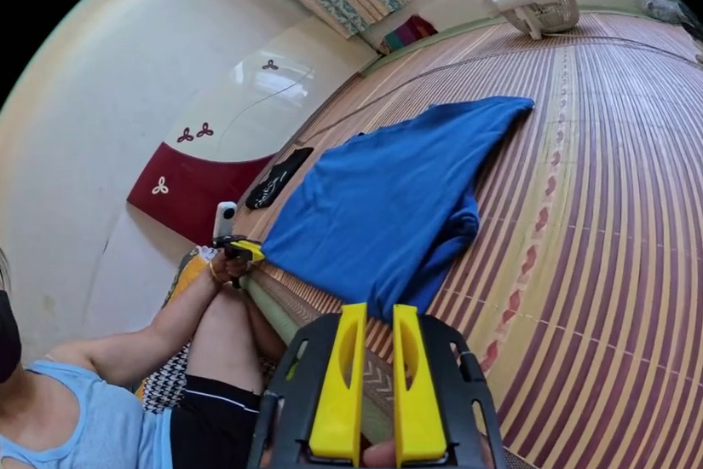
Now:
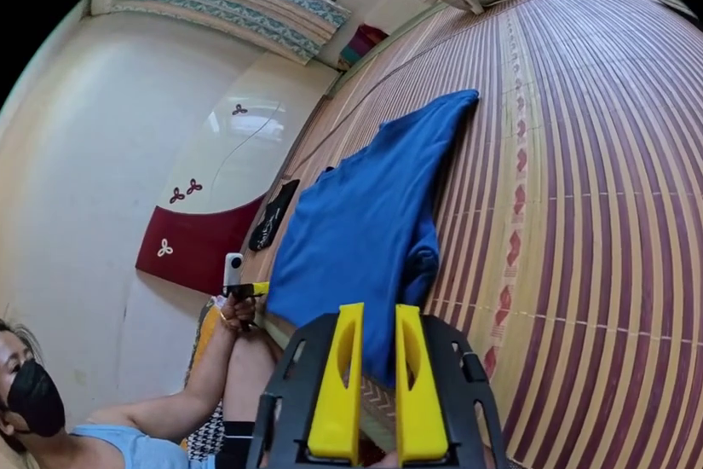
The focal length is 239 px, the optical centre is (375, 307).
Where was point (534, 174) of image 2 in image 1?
[560, 201]
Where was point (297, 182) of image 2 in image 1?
[311, 150]
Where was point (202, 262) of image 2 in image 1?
[194, 208]
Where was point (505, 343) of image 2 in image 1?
[508, 339]
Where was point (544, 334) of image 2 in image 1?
[544, 337]
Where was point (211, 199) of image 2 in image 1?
[219, 147]
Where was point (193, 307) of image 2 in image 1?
[176, 253]
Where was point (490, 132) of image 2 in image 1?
[526, 153]
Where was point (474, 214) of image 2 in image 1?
[497, 221]
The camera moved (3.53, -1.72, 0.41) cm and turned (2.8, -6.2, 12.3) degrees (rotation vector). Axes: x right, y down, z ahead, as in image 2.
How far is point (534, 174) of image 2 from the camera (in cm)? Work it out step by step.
Match in image 1: (560, 201)
Lens distortion: too large to triangulate
Depth by eye ≈ 16.5 cm
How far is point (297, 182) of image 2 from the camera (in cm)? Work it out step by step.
Match in image 1: (311, 150)
Lens distortion: too large to triangulate
Depth by eye ≈ 108.7 cm
